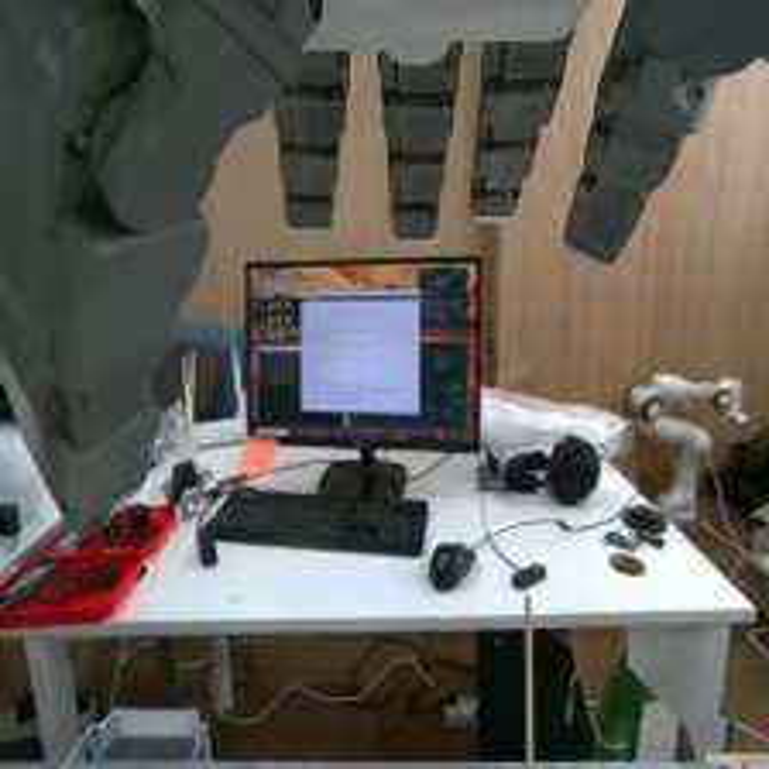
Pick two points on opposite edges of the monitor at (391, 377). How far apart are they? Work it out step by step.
Physical size ≈ 52.4 cm
Endpoints: (248, 377), (478, 377)
Apparent size = 478 − 248 = 230 px
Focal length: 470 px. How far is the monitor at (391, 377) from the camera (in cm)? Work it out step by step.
Distance from the camera = focal length × physical size / apparent size = 470 × 52.4 / 230 = 107.1 cm
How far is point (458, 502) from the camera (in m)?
1.03
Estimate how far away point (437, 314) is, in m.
1.03
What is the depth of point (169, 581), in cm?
80.4
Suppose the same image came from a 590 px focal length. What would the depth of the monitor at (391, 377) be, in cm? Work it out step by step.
Distance from the camera = focal length × physical size / apparent size = 590 × 52.4 / 230 = 134.4 cm
